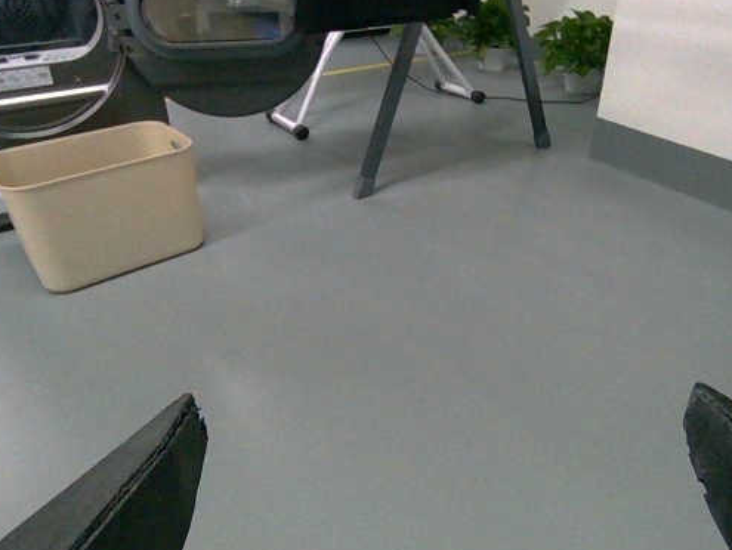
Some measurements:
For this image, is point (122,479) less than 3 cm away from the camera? No.
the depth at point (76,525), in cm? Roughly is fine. 7 cm.
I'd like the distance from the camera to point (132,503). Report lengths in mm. 77 mm.
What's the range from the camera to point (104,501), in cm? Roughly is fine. 7 cm.
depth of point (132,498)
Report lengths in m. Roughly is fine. 0.08 m.
